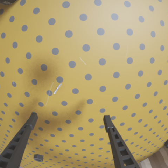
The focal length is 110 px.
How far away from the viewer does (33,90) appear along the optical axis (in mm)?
195

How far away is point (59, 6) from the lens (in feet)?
0.446

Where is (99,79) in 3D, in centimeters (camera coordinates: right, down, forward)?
(2.8, -0.8, 18.9)

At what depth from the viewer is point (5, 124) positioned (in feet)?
0.782

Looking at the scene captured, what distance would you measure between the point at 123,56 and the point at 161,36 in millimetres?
96

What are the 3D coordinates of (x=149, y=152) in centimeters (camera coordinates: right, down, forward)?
(27.7, 28.4, 32.4)

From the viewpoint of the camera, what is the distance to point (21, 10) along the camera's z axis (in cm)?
13.3

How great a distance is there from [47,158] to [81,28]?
414mm

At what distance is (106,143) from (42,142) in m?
0.187

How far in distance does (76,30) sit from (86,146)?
0.288m

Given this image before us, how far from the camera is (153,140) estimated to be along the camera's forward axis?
28.8 centimetres

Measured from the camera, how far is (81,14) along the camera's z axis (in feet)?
0.471

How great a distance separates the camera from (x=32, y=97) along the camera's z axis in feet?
0.662

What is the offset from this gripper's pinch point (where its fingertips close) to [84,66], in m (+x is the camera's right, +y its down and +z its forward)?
(0.019, -0.070, 0.055)

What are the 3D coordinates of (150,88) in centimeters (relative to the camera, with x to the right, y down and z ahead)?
(14.4, 0.9, 20.0)

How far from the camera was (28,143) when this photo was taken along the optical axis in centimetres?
27.3

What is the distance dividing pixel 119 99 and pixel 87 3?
18.5 cm

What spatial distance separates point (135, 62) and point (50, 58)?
0.151 m

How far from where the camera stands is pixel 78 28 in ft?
0.503
